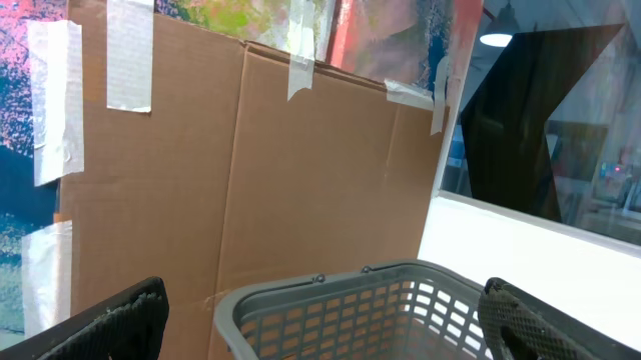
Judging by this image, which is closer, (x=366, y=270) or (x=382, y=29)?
(x=366, y=270)

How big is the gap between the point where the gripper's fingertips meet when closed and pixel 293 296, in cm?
37.2

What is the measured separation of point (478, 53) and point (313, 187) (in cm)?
58.7

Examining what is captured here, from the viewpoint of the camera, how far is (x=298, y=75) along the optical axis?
21.42 inches

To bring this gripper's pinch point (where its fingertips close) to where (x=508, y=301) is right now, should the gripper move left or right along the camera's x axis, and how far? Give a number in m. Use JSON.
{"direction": "right", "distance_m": 0.048}

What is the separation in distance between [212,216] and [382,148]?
1.272ft

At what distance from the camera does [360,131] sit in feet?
2.170

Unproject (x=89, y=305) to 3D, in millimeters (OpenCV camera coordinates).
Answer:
(-310, 167, 427)

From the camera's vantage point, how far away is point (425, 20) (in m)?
0.715

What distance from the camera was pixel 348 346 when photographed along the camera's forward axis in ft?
1.763

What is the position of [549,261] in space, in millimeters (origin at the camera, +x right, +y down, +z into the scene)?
(499, 180, 710)

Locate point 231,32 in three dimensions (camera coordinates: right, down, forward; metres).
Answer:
(-0.132, -0.214, 0.468)

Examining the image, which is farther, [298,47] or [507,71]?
[507,71]

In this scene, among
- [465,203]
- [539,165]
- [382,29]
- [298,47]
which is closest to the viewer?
[298,47]

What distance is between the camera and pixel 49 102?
36.1 cm

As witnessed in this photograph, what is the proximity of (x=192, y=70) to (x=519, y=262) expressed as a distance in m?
0.783

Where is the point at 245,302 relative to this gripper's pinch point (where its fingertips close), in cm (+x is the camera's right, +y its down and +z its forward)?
(-9.3, 11.6, 30.1)

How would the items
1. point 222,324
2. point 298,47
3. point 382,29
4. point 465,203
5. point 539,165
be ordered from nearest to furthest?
1. point 222,324
2. point 298,47
3. point 382,29
4. point 539,165
5. point 465,203

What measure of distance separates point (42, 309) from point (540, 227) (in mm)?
900

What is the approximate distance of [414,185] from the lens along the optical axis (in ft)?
2.708

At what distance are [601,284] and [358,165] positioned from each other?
542 mm

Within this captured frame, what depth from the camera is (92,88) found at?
377mm

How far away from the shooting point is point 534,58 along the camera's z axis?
746 mm

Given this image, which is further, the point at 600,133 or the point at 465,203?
the point at 465,203

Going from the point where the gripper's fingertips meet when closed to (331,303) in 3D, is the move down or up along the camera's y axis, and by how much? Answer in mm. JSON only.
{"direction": "down", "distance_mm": 157}

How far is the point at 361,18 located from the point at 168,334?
0.636 metres

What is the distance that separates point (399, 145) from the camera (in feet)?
2.464
